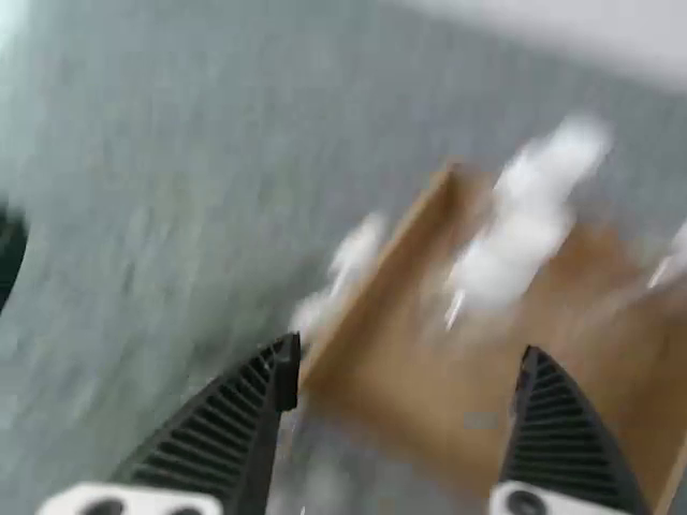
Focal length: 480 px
estimated depth of pixel [199, 325]: 30 centimeters
distance from pixel [199, 325] to pixel [573, 395]: 25 centimeters
distance between pixel [90, 49] and pixel [229, 441]: 46 centimeters
measured depth of pixel [229, 441]: 10 centimeters
distance camera to pixel [337, 197]: 35 centimeters
